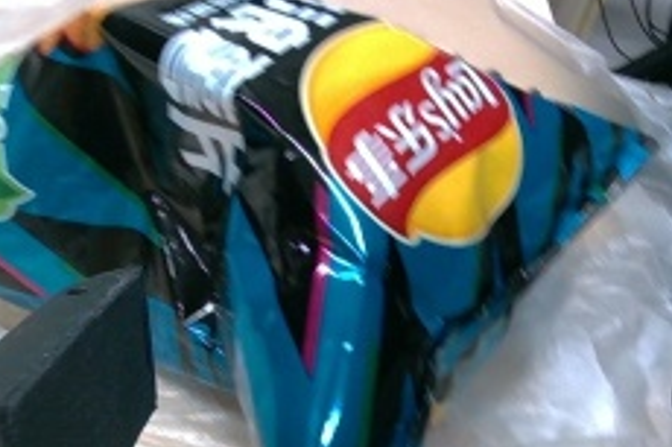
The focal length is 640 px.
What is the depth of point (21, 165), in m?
0.17
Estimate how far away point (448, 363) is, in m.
0.14
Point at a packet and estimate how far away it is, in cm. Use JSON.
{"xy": [241, 141], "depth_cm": 13.4}
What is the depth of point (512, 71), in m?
0.25
